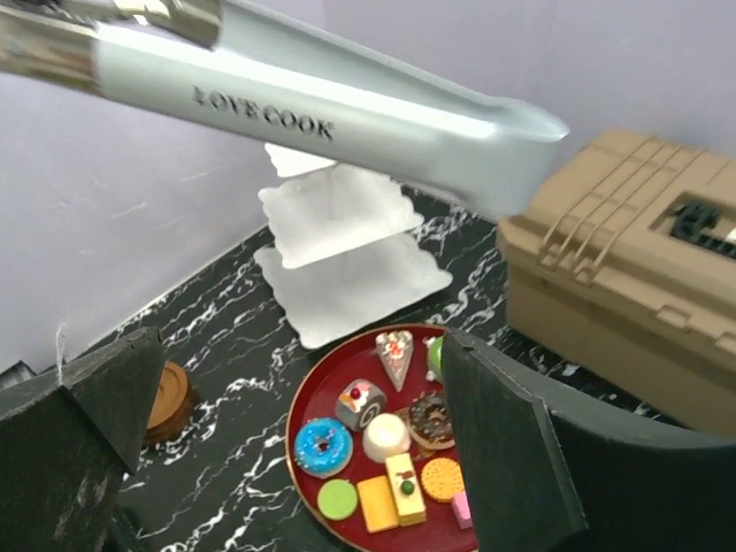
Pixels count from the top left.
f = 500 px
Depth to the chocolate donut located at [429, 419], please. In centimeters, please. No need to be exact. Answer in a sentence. The chocolate donut located at [429, 419] lies at roughly 58 centimeters from the camera.
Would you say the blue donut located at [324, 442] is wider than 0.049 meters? yes
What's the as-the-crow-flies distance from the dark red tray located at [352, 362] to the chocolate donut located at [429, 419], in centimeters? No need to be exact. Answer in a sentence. Measured in 3D, the distance from the dark red tray located at [352, 362] to the chocolate donut located at [429, 419] is 14 centimeters.
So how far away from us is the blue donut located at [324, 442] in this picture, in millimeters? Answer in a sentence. The estimated depth of the blue donut located at [324, 442] from the camera is 594 millimeters.
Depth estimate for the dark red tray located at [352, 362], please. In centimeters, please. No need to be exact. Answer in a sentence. The estimated depth of the dark red tray located at [352, 362] from the camera is 69 centimeters.
